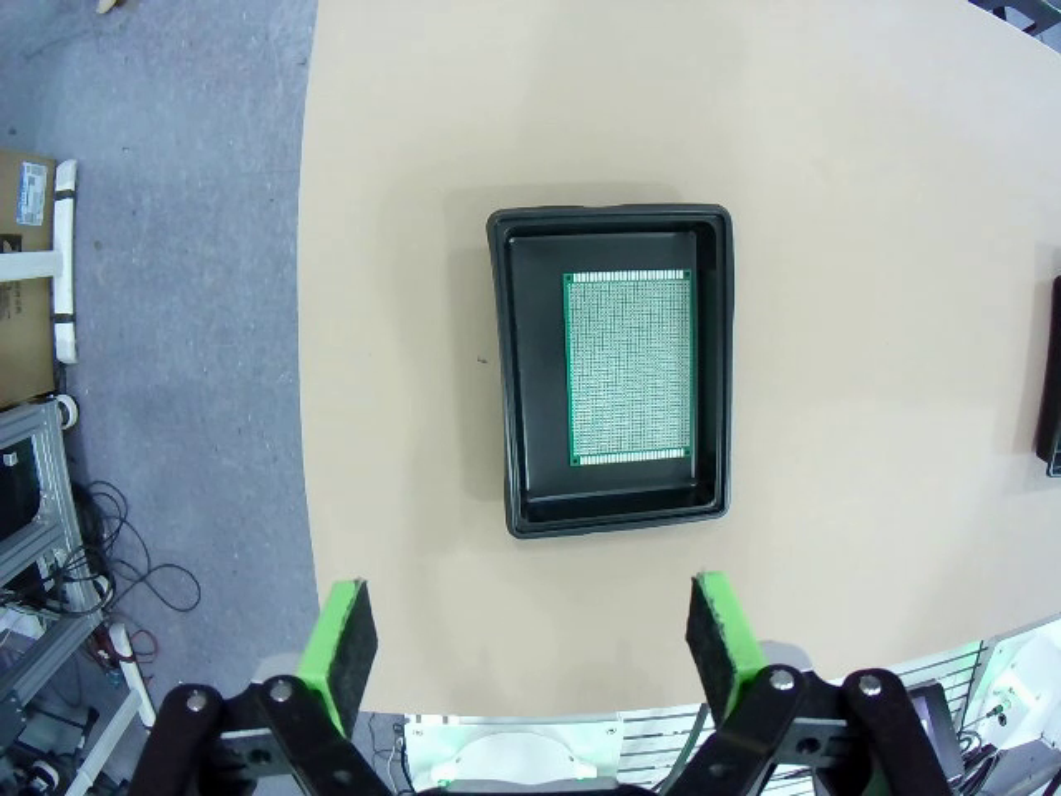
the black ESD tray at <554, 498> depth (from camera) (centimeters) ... 37.5
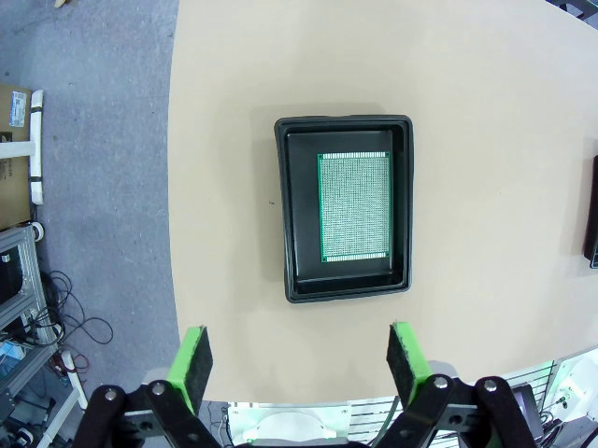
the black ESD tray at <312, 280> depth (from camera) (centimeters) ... 37.5
